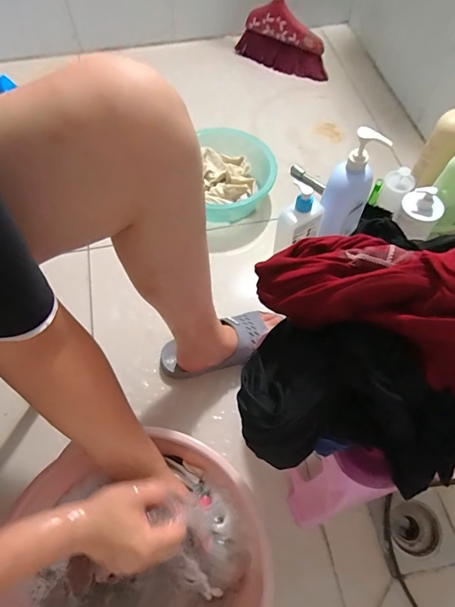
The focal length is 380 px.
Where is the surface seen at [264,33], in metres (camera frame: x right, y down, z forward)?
(0.114, -0.825, 1.223)

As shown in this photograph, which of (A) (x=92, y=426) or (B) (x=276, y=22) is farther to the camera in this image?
(B) (x=276, y=22)

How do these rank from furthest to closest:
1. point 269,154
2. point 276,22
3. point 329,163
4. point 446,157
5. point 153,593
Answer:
point 276,22
point 329,163
point 269,154
point 446,157
point 153,593

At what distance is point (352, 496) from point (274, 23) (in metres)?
1.299

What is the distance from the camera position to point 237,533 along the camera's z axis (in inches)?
19.48

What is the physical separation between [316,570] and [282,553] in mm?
56

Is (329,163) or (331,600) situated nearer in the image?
(331,600)

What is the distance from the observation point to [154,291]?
49.5 centimetres

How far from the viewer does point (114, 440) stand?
41.0 cm

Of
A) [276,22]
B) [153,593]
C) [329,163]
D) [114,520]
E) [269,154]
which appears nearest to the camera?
[114,520]

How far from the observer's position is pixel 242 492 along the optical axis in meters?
0.512

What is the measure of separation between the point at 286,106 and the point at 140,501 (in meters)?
1.181

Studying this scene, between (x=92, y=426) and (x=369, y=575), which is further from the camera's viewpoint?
(x=369, y=575)

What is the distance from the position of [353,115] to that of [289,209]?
625mm

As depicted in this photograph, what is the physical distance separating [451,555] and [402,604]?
111 mm

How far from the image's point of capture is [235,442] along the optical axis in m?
0.661

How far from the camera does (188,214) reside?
407 mm

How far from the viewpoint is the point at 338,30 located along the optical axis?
1326mm

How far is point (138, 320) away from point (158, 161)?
499 millimetres

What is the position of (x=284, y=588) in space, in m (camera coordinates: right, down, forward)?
(0.086, 0.434, 0.538)

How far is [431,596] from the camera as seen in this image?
54.0 cm

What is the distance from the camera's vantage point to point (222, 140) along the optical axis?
995mm

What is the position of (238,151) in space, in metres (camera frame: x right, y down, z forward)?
(0.026, -0.379, 0.979)
